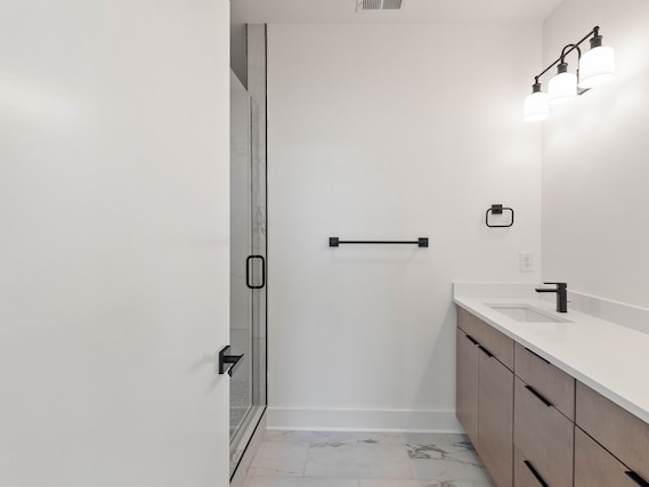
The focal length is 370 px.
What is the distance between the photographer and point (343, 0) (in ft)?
7.12

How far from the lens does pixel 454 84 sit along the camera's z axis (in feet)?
7.79

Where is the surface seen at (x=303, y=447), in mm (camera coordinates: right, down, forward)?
(-121, 1229, 2235)

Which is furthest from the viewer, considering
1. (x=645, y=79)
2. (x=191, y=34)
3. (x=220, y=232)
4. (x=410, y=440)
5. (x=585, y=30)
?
(x=410, y=440)

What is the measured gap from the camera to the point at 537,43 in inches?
91.4

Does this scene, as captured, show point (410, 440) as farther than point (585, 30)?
Yes

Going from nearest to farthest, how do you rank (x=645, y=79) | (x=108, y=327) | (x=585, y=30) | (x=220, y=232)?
(x=108, y=327), (x=220, y=232), (x=645, y=79), (x=585, y=30)

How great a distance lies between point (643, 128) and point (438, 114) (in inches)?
44.4

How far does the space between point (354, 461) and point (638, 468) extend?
153 centimetres

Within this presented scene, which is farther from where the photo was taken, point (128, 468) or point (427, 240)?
point (427, 240)

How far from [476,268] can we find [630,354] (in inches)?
46.9

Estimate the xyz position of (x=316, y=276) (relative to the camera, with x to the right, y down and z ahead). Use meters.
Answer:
(-0.05, 0.22, 2.46)

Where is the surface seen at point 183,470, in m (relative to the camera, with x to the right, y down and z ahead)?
(-0.30, 0.49, 0.81)

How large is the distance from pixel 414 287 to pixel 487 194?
774mm

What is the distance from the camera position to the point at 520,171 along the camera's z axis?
7.71ft

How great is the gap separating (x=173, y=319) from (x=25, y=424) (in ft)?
1.13

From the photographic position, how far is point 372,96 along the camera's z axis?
95.2 inches

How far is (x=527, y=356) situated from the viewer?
4.59 feet

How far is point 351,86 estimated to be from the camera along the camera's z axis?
7.96ft

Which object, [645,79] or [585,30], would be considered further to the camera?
[585,30]

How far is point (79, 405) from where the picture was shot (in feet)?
1.70

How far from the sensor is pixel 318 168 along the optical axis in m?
2.44

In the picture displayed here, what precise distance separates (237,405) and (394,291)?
117cm
